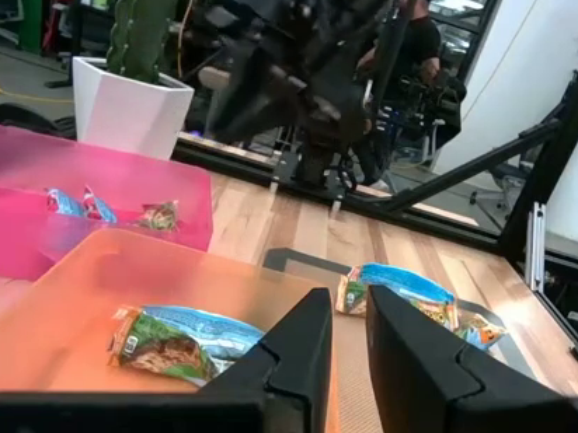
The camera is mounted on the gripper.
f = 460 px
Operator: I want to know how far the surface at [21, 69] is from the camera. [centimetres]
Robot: 508 cm
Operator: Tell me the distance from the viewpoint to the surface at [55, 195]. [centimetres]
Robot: 46 cm
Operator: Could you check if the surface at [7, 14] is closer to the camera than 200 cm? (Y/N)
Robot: N
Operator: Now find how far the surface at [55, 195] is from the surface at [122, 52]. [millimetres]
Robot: 210 mm
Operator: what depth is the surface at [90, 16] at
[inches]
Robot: 201 in
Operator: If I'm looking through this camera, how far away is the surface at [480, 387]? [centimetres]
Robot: 6 cm
